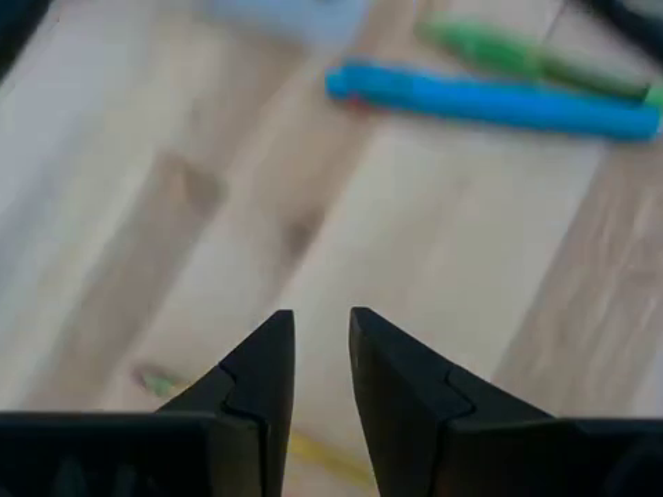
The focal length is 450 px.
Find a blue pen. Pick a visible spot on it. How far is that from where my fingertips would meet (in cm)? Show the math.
Where the fingertips would meet: pixel (324, 331), depth ≈ 11.0 cm
Blue pen: pixel (524, 105), depth ≈ 18.3 cm
Forward = object depth - fingertip depth = 18.3 - 11.0 = 7.3 cm
Right of the fingertips ≈ 8.9 cm
Down from the fingertips ≈ -8.0 cm
Distance = √(forward² + right² + down²) = √(7.3² + 8.9² + (-8.0)²) = 14.0 cm
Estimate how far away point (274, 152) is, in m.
0.20
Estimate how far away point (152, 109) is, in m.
0.21
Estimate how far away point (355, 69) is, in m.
0.20
